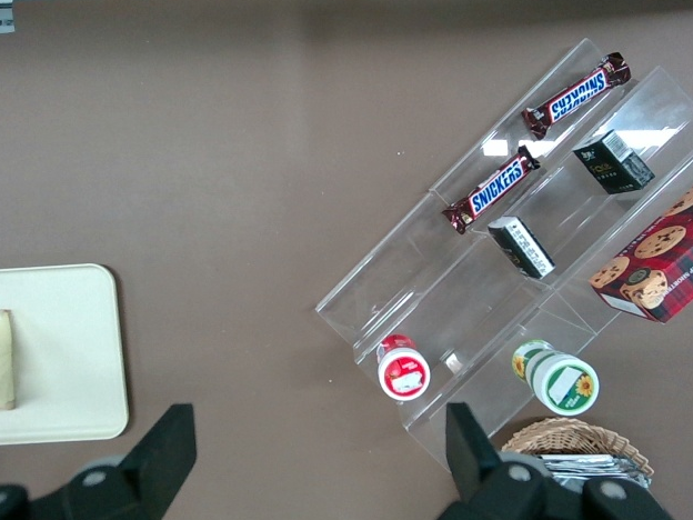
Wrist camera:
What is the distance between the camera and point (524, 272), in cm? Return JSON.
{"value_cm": 48.7}
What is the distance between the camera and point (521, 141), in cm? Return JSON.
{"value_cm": 60.1}
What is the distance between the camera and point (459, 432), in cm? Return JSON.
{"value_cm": 12.1}
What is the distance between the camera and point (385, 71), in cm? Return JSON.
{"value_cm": 60.1}
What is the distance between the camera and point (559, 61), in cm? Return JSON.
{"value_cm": 60.3}
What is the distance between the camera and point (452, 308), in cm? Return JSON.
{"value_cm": 61.7}
